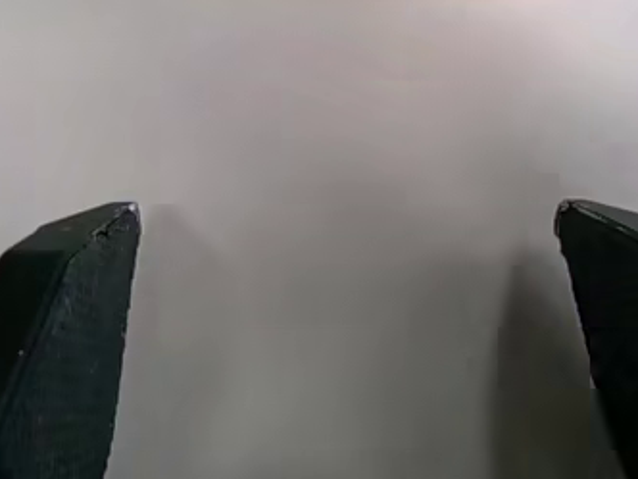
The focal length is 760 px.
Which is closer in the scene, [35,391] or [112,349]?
[35,391]

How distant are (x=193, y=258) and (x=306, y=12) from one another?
60 mm

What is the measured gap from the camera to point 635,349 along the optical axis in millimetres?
87

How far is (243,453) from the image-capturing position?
8.6 cm

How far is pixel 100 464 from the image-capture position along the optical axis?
83mm

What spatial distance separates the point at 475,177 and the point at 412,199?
1.1 cm

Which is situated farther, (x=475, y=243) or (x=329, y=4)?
(x=329, y=4)

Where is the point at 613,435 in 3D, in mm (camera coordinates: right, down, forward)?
(33, 22, 89)

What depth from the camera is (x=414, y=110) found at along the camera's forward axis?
0.12m

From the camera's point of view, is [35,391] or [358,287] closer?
[35,391]

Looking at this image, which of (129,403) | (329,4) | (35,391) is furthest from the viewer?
(329,4)

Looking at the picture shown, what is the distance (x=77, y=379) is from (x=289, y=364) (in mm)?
26

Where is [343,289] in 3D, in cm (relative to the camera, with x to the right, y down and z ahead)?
(0.3, 0.6, 10.1)

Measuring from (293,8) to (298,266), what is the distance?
6.0cm

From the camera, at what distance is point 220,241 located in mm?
105

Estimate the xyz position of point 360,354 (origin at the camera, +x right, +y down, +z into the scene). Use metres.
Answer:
(0.005, 0.014, 0.095)

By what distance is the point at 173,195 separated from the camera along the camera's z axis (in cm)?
10.9

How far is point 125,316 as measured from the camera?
0.10m

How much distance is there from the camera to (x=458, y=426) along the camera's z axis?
90mm

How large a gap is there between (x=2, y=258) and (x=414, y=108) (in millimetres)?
70

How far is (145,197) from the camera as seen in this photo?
4.28 inches

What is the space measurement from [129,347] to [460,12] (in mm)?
89

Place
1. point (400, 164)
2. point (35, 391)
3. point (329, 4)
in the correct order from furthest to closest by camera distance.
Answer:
point (329, 4)
point (400, 164)
point (35, 391)
